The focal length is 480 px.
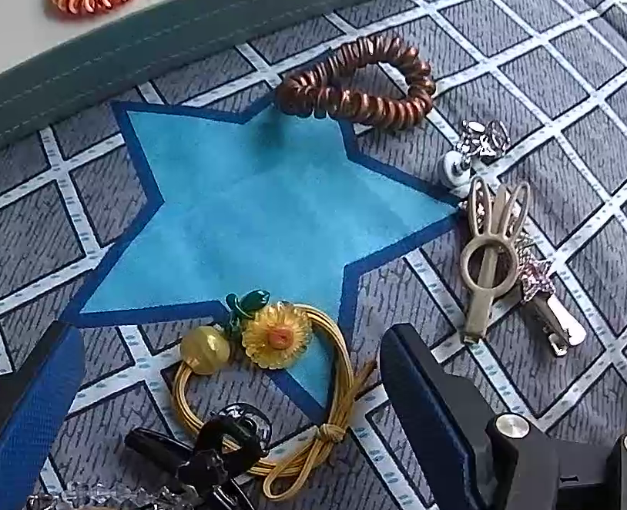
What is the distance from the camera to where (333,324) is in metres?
0.14

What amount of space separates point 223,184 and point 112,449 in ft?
0.30

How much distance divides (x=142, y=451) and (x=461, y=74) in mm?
177

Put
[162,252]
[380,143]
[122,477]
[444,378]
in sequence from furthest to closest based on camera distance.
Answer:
1. [380,143]
2. [162,252]
3. [122,477]
4. [444,378]

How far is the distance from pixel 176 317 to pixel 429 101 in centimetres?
11.3

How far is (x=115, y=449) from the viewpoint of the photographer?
0.387ft

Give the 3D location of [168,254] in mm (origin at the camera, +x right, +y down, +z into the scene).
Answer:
(-44, 0, 142)

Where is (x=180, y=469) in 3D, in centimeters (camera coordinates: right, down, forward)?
(-3.0, 5.4, 10.6)

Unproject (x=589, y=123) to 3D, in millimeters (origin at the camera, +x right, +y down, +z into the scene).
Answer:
(123, -52, 177)

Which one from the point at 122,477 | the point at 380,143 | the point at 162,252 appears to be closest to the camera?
the point at 122,477

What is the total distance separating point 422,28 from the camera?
18.8 centimetres

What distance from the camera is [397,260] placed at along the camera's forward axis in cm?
14.7

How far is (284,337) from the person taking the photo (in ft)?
0.42

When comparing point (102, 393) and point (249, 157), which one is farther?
point (249, 157)

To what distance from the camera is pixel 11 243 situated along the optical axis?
0.14 m

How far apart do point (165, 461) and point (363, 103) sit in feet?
0.39

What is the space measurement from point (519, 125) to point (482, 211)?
0.05 meters

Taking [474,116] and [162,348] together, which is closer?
[162,348]

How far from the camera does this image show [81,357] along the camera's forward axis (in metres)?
0.10

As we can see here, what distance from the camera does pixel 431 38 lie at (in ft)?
0.61

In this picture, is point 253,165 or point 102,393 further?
point 253,165

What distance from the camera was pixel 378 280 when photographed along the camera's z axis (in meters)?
0.14

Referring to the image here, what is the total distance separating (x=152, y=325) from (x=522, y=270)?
0.375 ft
